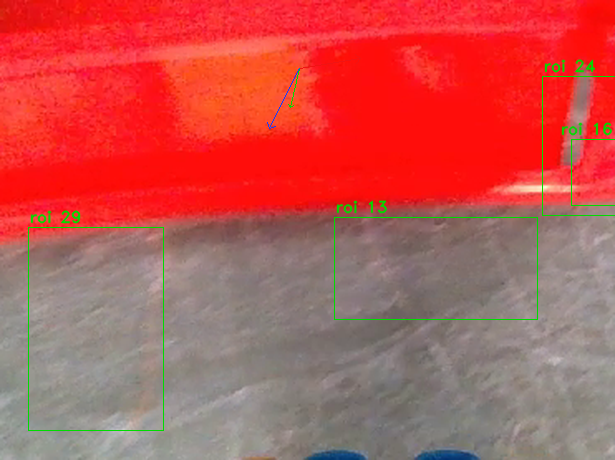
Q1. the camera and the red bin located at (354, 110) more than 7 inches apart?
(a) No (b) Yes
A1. a

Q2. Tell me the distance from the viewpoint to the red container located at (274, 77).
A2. 3 inches

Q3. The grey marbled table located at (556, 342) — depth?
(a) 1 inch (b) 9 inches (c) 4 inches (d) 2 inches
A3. c

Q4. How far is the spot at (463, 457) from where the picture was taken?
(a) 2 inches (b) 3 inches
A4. b

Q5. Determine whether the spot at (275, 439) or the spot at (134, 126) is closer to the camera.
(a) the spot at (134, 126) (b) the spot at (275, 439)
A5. a

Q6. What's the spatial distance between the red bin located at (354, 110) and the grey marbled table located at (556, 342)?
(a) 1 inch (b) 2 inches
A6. b

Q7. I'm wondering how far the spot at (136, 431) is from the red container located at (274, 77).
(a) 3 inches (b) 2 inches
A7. a

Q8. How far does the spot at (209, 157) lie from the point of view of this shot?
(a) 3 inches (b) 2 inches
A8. a

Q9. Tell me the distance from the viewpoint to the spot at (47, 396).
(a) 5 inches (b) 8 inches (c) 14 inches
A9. a

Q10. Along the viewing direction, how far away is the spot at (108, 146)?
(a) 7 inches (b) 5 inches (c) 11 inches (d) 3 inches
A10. d

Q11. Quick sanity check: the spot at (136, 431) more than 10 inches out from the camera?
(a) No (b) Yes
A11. a

